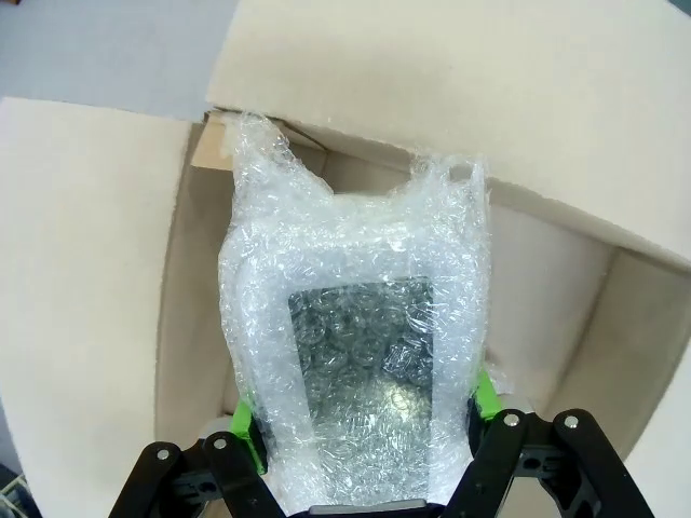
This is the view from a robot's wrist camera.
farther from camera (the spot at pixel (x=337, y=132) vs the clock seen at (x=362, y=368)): the spot at pixel (x=337, y=132)
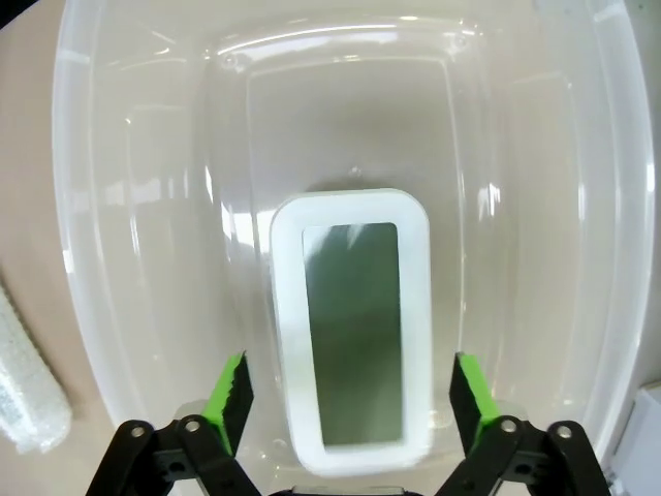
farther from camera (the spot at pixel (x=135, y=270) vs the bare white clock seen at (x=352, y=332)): the spot at pixel (x=135, y=270)
